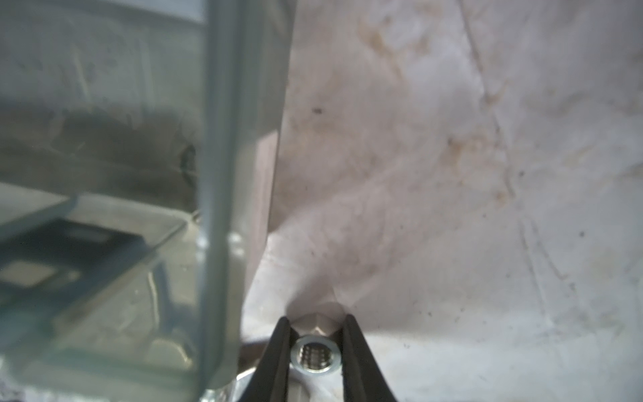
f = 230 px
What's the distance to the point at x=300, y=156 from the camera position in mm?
Looks like 74 millimetres.
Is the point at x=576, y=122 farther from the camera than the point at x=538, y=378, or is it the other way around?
The point at x=538, y=378 is farther.
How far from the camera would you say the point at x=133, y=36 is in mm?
65 millimetres or so.
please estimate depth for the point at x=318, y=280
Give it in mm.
The camera is 90 millimetres from the point at x=318, y=280.
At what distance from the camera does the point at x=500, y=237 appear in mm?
80 millimetres.
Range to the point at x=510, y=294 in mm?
The point at x=510, y=294 sits about 88 millimetres away.
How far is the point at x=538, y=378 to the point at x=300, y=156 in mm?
Around 139 millimetres, point to point.
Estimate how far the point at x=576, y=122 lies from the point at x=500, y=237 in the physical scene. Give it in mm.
My estimate is 38 millimetres.
